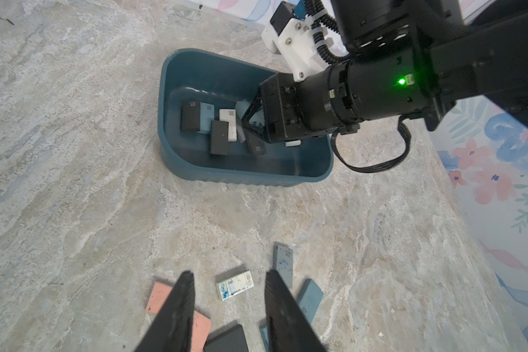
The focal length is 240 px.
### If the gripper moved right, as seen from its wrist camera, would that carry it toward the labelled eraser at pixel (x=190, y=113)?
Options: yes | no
no

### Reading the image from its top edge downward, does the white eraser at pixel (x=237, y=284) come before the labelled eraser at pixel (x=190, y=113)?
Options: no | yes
no

